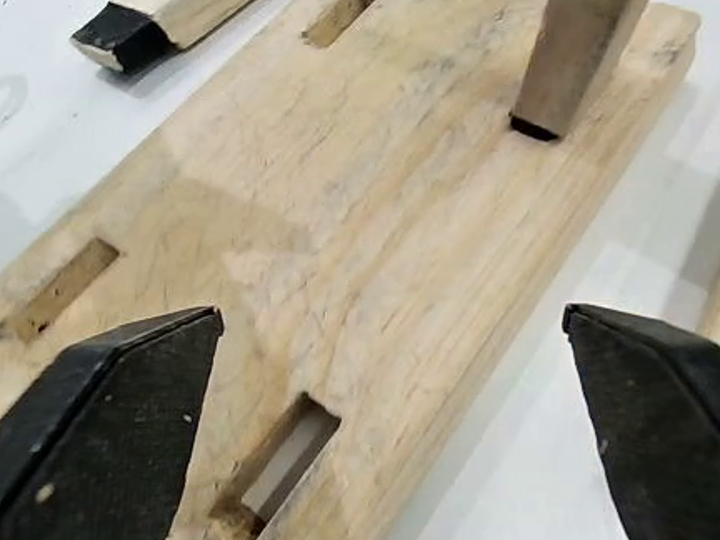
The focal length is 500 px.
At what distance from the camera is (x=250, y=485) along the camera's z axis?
0.127m

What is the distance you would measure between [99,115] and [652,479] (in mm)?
249

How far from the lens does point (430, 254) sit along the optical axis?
14.1 centimetres

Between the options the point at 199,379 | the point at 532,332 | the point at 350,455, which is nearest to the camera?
the point at 199,379

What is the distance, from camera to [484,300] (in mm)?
132

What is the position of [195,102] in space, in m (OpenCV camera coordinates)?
(-0.059, -0.061, 0.193)

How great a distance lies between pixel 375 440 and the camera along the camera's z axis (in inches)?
4.70

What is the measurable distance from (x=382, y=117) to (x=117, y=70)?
13.5 cm

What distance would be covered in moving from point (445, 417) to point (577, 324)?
0.047 metres

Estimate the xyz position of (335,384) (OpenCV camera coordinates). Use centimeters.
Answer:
(-0.6, 2.9, 12.8)

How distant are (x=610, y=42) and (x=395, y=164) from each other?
0.219 feet

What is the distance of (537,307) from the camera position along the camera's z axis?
0.154 metres

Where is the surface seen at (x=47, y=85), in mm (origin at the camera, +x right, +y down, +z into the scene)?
(-146, -86, 254)

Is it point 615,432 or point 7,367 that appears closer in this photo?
point 615,432

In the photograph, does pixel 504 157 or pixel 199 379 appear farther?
pixel 504 157

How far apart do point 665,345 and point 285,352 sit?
0.093 m

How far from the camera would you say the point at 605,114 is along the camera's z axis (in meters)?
0.153

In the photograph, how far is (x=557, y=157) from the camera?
14.9 centimetres

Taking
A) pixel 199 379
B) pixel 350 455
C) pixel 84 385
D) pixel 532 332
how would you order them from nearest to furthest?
pixel 84 385 → pixel 199 379 → pixel 350 455 → pixel 532 332

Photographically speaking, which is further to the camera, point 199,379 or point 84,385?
point 199,379

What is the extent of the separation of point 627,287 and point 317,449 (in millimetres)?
104

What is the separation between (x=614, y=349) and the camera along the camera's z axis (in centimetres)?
7.8

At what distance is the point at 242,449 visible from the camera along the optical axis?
12.5cm
